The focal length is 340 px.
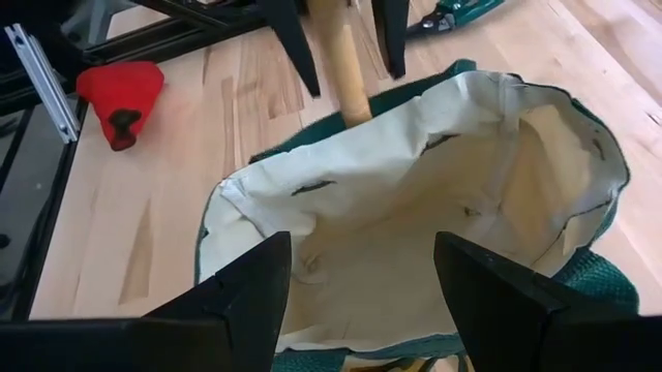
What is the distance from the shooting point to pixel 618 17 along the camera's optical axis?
13.70 inches

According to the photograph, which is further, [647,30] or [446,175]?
[647,30]

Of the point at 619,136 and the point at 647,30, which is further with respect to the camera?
the point at 647,30

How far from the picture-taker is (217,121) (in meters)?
0.411

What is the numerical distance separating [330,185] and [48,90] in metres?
0.476

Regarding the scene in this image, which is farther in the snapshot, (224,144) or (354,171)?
(224,144)

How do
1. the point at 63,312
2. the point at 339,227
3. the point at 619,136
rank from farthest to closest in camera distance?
the point at 63,312 → the point at 619,136 → the point at 339,227

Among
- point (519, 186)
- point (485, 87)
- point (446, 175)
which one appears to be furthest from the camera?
point (446, 175)

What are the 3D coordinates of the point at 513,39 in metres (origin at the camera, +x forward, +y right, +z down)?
(0.366, 0.194, -0.161)

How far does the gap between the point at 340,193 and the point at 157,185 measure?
0.276m

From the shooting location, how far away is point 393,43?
0.405 feet

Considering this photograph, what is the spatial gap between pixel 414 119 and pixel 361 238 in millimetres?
129

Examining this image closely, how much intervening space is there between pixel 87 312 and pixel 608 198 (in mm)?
418

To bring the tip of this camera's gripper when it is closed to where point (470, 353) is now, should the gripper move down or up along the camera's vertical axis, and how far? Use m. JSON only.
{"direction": "down", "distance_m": 0.025}

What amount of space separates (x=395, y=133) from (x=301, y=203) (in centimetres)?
6.9

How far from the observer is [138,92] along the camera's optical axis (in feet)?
1.357

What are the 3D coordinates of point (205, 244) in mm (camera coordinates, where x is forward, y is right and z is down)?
(164, -65, 29)

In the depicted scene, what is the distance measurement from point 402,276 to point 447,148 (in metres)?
0.119

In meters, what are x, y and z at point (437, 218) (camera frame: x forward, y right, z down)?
(0.274, 0.081, 0.027)

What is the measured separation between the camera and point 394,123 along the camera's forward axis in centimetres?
19.1

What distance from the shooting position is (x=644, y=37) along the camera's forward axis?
1.078ft

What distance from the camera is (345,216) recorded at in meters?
0.230

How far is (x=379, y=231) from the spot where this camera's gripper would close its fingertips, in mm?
178

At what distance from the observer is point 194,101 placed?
1.438ft

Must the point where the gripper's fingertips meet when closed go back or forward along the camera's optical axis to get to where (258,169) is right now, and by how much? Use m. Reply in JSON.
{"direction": "forward", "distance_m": 0.073}

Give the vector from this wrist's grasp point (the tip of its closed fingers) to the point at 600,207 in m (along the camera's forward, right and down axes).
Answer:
(0.019, 0.091, -0.010)

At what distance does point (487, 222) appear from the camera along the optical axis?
0.831 feet
